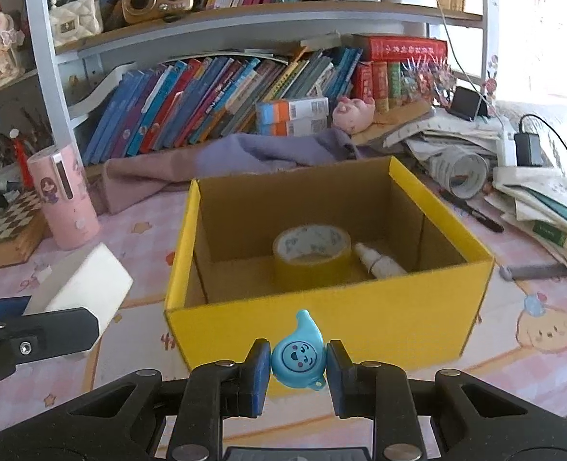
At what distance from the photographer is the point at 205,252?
0.421 metres

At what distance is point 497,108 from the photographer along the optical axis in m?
0.703

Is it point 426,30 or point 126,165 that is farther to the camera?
point 426,30

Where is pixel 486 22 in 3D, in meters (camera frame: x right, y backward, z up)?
(0.455, -0.632, 0.491)

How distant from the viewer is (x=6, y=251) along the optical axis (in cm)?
49.7

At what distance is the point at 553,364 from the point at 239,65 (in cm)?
75.8

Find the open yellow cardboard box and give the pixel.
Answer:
(327,322)

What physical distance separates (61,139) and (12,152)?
295 mm

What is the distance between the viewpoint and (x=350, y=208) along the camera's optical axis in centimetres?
44.7

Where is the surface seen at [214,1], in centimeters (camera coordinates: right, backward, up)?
(-14.5, -63.5, 48.1)

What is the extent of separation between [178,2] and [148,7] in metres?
0.059

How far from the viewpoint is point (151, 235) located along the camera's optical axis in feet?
1.777

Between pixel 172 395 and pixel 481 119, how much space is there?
0.812 m

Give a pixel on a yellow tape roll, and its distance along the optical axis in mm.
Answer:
[311, 250], 448 mm

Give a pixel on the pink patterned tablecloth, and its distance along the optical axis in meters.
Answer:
[549,367], 0.274 meters

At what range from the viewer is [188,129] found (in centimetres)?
77.1

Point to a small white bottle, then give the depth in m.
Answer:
(378, 262), 0.388 m

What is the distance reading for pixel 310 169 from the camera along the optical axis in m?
0.415

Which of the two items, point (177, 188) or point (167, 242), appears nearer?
point (167, 242)

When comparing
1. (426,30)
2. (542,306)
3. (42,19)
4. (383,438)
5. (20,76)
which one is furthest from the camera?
(426,30)

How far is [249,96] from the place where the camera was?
75.9cm
